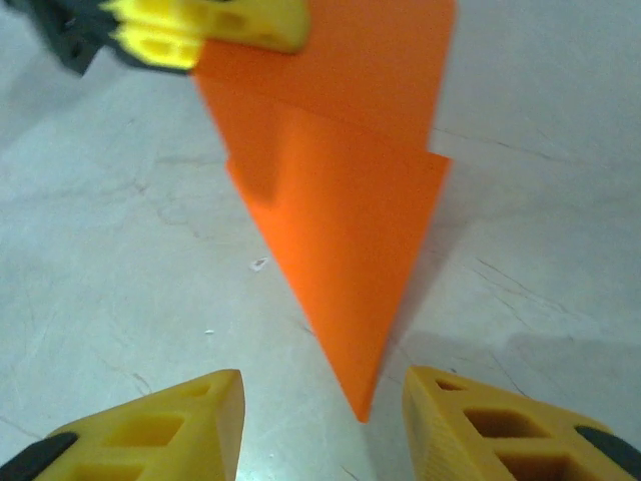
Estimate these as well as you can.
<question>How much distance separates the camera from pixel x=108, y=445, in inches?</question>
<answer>Close to 2.5 inches.</answer>
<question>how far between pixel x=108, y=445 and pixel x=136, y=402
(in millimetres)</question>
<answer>Best guess: 12 millimetres.</answer>
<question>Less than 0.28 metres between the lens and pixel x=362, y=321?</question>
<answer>Yes.</answer>
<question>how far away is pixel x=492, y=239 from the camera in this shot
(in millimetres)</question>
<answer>It's 142 millimetres away.</answer>
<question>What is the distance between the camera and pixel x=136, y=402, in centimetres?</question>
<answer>About 7.5 centimetres from the camera.</answer>
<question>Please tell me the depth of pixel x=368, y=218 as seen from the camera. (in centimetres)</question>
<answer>Pixel x=368, y=218 sits about 13.6 centimetres away.</answer>
